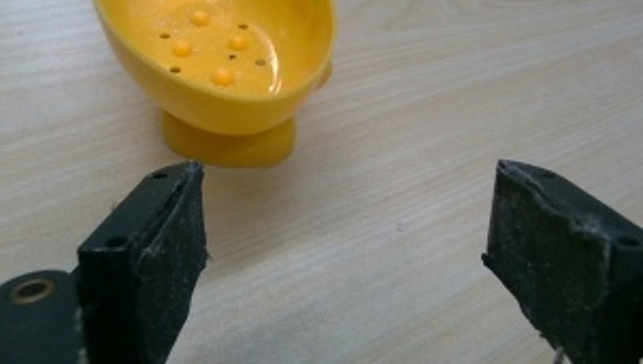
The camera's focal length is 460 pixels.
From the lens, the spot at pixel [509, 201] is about 9 cm away.
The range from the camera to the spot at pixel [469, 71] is 24 cm.
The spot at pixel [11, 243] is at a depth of 14 cm.
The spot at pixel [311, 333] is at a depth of 14 cm.
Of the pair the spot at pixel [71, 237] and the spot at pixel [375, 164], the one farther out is the spot at pixel [375, 164].
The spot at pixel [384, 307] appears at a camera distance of 15 cm.
